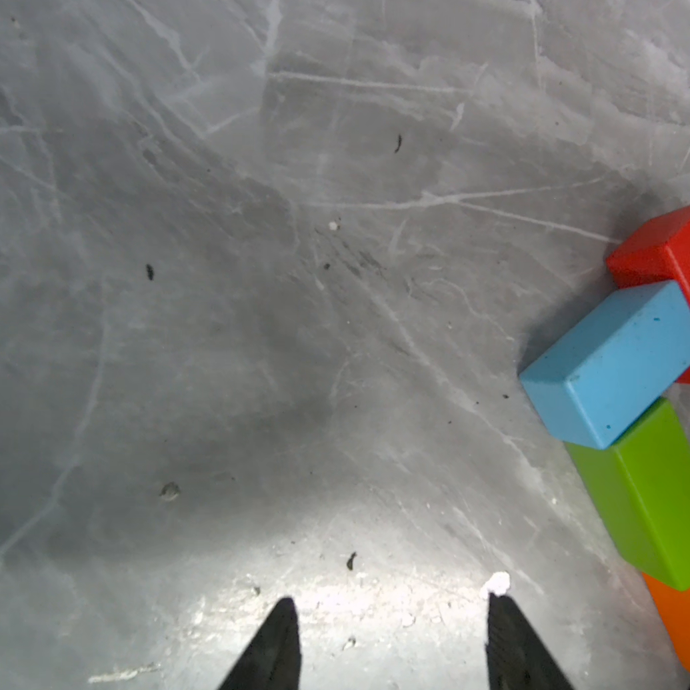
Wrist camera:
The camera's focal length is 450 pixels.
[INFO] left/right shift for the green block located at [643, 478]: 8 cm to the right
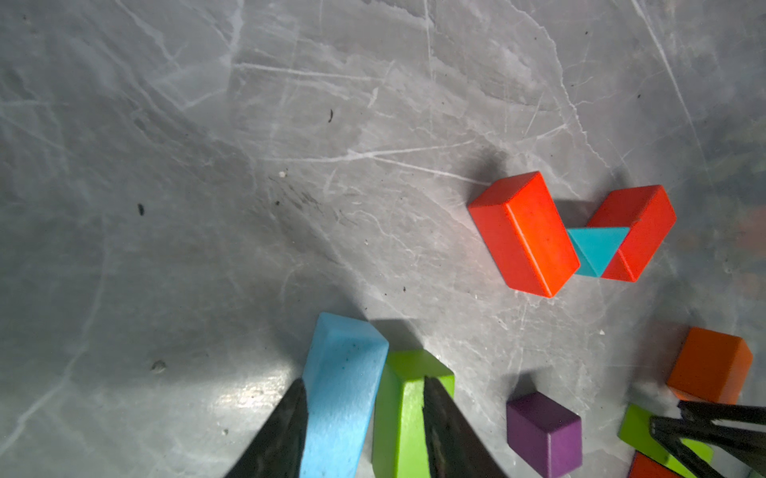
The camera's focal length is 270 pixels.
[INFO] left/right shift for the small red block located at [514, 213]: 7 cm to the right
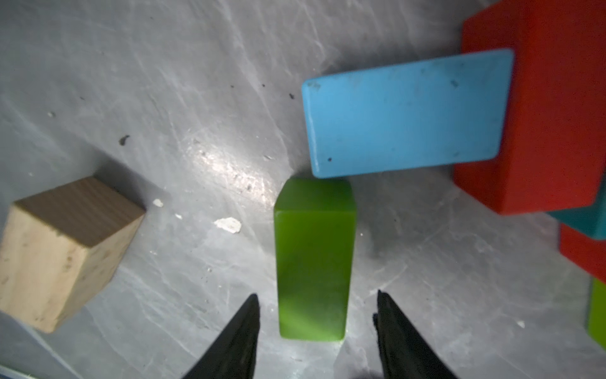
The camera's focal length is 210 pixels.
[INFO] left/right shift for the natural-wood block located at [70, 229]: 10 cm to the left
